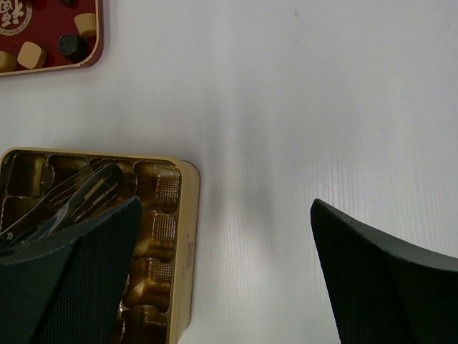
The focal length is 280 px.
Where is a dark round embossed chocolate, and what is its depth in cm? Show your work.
Pixel: (74, 46)
Endpoints: (68, 57), (78, 36)
Size in the image = sqrt((78 - 68)**2 + (57 - 36)**2) = 23 px
Actual size ~ 2.5 cm
Depth = focal length * actual size / size in the image = 280 * 2.5 / 23 = 30.4 cm
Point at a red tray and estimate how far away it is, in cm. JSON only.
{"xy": [44, 21], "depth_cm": 31.5}
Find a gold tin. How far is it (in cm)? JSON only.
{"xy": [154, 304], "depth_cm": 24.5}
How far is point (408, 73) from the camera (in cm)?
26.3
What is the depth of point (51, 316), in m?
0.075
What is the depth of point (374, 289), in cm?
8.5
